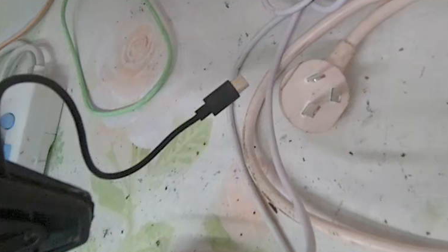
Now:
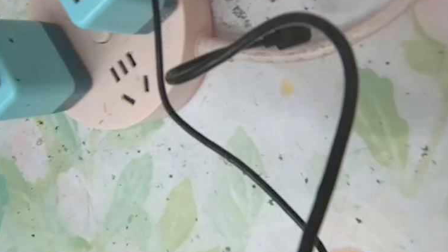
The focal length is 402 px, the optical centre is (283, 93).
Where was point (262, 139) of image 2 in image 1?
out of view
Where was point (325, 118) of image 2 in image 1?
out of view
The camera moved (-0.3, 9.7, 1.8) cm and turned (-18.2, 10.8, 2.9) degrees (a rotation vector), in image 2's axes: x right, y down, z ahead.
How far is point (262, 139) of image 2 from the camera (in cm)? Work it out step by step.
Match in image 1: out of view, so can't triangulate
Depth by eye ~ 21.8 cm
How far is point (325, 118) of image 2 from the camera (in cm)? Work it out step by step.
Match in image 1: out of view, so can't triangulate
Depth by eye ~ 20.6 cm
